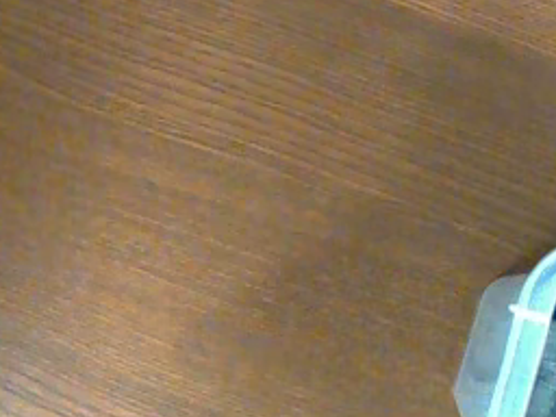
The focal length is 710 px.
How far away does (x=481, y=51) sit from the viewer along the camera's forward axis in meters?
0.371

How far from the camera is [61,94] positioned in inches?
15.06

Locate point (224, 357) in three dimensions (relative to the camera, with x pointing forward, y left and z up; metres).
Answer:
(0.372, 0.028, -0.079)

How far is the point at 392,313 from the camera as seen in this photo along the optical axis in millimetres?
368

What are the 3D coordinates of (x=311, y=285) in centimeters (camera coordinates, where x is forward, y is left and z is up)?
(37.1, -1.8, -4.1)

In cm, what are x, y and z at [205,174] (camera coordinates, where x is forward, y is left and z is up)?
(37.6, 3.8, 1.7)

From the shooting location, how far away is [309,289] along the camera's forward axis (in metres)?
0.371

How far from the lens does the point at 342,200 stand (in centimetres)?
37.2

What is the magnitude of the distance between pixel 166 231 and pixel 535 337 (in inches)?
8.16

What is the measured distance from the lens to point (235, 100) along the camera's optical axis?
0.377 meters

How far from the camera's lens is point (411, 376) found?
1.201ft

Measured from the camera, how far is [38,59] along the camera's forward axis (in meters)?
0.384

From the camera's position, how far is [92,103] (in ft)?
1.251

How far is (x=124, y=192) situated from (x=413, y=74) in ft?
0.539

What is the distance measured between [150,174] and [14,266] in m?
0.087

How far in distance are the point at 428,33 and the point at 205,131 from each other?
12.9 cm

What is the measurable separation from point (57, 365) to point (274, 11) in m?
0.220

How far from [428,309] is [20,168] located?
228mm
